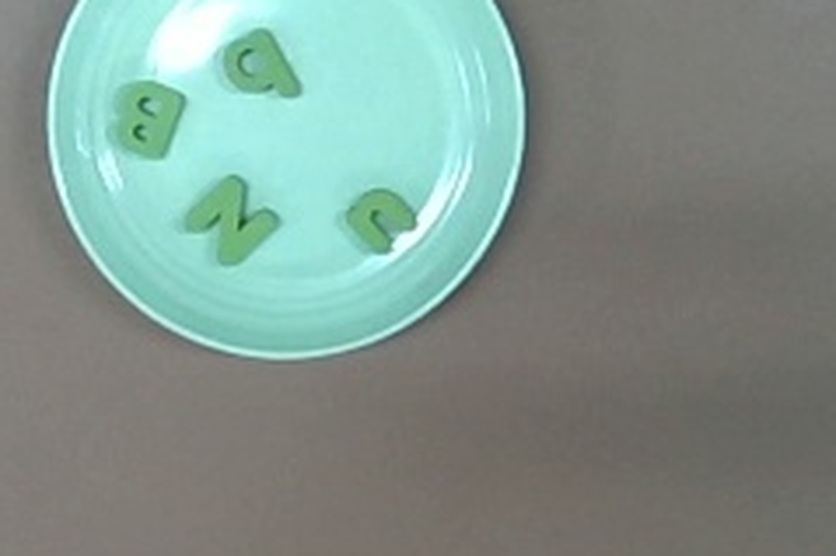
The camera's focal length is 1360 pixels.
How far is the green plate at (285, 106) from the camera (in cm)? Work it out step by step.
Actual size ≈ 19.8 cm
Edges: (50, 120), (522, 120)
Apparent size = 522 − 50 = 472 px
Depth = focal length × actual size / apparent size = 1360 × 19.8 / 472 = 57.1 cm
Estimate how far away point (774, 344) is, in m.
0.60
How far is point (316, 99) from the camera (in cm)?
58.6
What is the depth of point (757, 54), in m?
0.58
